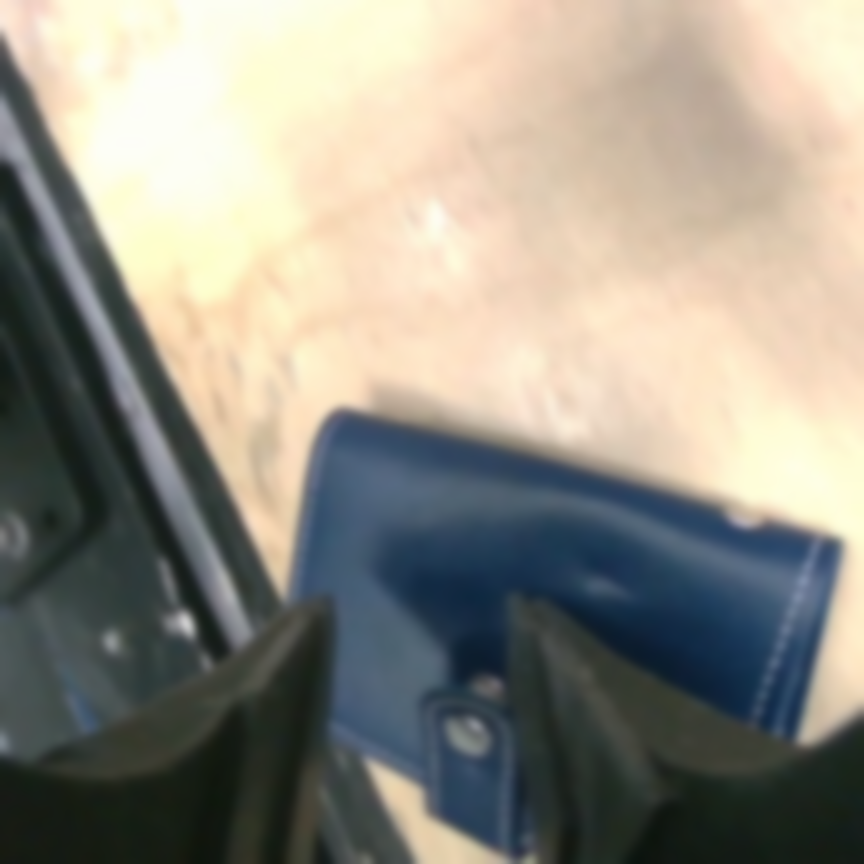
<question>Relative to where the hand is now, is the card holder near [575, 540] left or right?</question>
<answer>Right</answer>
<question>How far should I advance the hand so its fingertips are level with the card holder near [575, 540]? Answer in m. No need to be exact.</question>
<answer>About 0.01 metres</answer>
